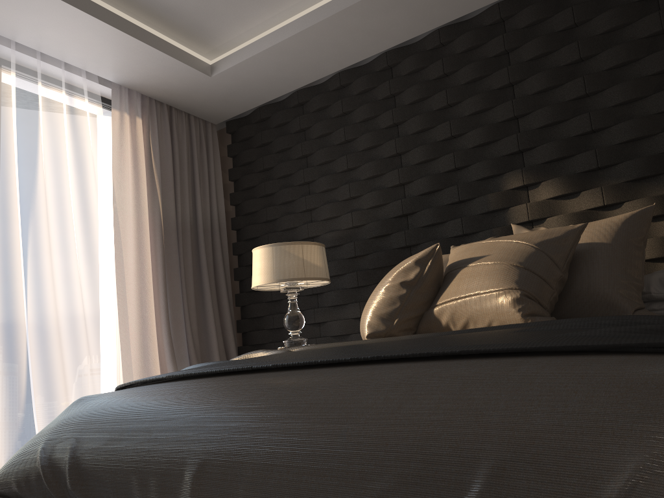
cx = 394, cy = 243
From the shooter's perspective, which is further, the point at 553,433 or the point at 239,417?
the point at 239,417

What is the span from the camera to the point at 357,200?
382 centimetres

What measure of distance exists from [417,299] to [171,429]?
114 centimetres

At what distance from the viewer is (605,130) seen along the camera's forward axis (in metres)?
2.92

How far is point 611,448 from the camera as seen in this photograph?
0.75 m

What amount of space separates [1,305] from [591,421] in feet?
10.6

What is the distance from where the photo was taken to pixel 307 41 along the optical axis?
11.6 feet

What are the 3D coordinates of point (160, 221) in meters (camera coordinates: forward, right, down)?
(3.89, -1.60, -0.15)

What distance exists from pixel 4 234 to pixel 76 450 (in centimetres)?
214

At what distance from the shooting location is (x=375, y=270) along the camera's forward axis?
3670mm

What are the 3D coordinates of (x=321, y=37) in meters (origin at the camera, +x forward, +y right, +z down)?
(3.50, -0.45, -1.26)

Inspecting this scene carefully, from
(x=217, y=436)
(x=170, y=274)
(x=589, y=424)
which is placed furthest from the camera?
(x=170, y=274)

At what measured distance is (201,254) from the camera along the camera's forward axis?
420 centimetres

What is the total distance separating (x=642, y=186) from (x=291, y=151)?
2443mm

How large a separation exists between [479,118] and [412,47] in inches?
28.3

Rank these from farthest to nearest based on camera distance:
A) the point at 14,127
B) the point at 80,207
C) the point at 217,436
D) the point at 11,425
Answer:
the point at 80,207 > the point at 14,127 > the point at 11,425 > the point at 217,436

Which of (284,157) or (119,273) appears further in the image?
(284,157)

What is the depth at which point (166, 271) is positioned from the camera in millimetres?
3938

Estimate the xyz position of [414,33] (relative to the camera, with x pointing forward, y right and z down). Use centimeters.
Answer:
(356, 13, -131)

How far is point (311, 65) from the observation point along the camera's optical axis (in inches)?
151

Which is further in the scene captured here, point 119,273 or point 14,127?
point 119,273

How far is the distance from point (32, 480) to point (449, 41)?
9.87ft

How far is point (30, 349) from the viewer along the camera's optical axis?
311 cm
